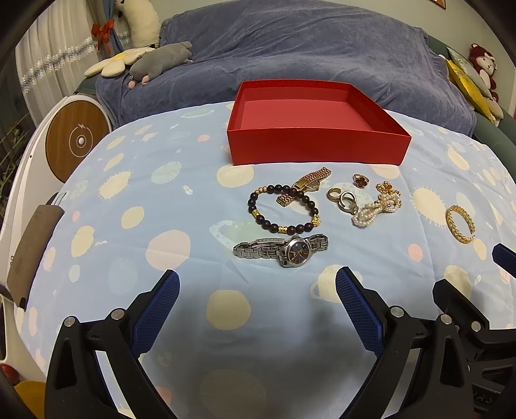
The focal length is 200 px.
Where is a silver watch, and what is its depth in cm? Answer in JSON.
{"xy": [292, 252], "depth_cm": 15.4}
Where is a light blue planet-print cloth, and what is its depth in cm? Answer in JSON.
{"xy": [255, 339], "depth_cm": 12.3}
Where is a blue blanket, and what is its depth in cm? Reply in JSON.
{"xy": [402, 79], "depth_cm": 62.3}
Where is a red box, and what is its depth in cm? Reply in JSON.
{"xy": [280, 121], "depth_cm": 31.2}
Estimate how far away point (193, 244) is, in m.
0.177
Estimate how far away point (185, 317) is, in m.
0.135
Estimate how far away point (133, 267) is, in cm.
16.4
